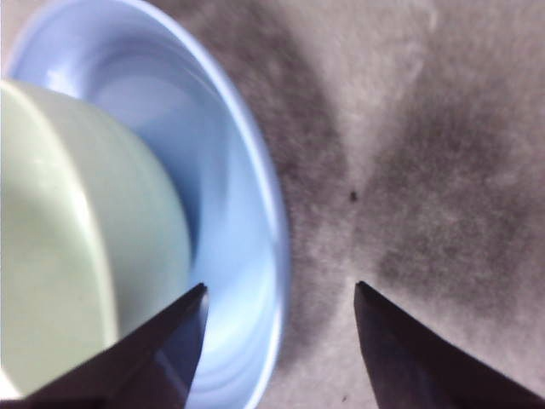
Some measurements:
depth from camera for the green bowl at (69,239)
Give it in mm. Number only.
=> 198
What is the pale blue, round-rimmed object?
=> A bowl or deep plate
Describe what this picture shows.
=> A close, blurry view shows a pale green round dish inside a larger light blue one on a mottled grey-brown surface, with two dark gripper fingers at the bottom edge.
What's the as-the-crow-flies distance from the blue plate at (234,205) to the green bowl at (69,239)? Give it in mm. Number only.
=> 99
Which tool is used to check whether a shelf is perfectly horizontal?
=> A spirit level
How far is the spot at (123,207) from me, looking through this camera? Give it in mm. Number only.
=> 125
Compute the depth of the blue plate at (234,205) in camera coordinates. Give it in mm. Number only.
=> 159
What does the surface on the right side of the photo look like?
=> It is a mottled mix of grey and brown with soft, blurry patches.
